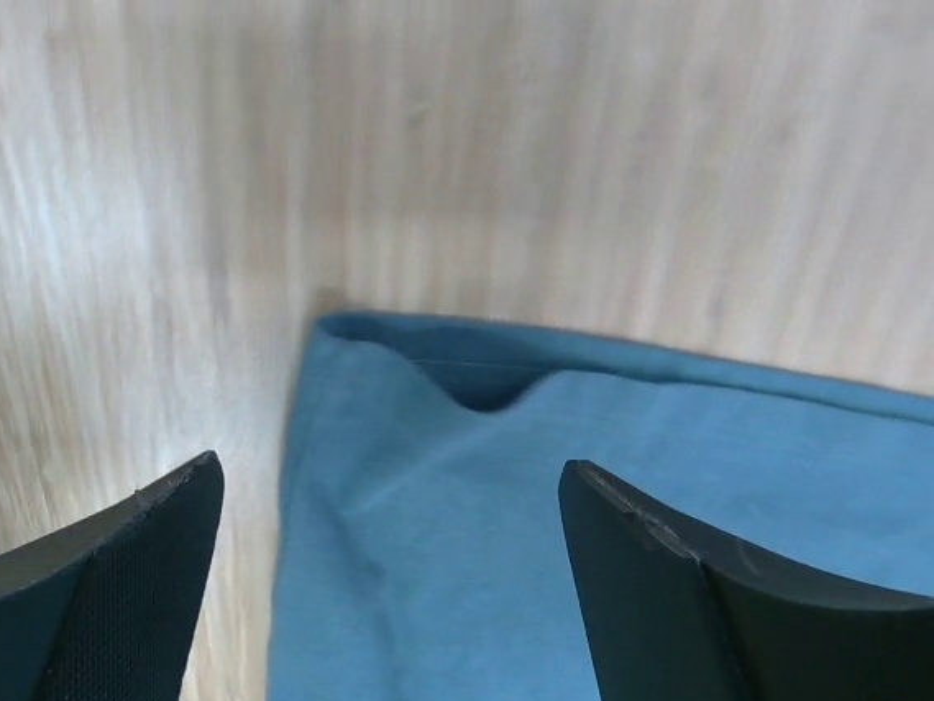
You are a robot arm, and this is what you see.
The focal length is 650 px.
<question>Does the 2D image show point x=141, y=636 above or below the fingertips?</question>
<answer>below</answer>
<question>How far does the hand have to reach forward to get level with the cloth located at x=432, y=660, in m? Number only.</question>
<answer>0.005</answer>
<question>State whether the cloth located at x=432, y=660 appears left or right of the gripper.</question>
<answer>right</answer>
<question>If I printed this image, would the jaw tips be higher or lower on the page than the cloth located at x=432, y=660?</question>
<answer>higher</answer>
